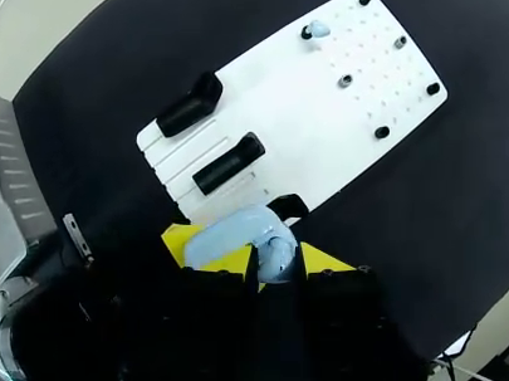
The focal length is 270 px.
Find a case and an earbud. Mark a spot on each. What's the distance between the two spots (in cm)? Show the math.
Case: pixel (228, 231), depth: about 10.5 cm
Earbud: pixel (275, 259), depth: about 10.7 cm
Difference in the image plane: about 2.3 cm
Depth difference = 10.7 - 10.5 = 0.2 cm
Distance = sqrt(difference in the image plane^2 + depth difference^2) = sqrt(2.3^2 + 0.2^2) = 2.3 cm
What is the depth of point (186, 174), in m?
0.235
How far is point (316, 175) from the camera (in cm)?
24.3
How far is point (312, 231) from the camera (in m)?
0.247
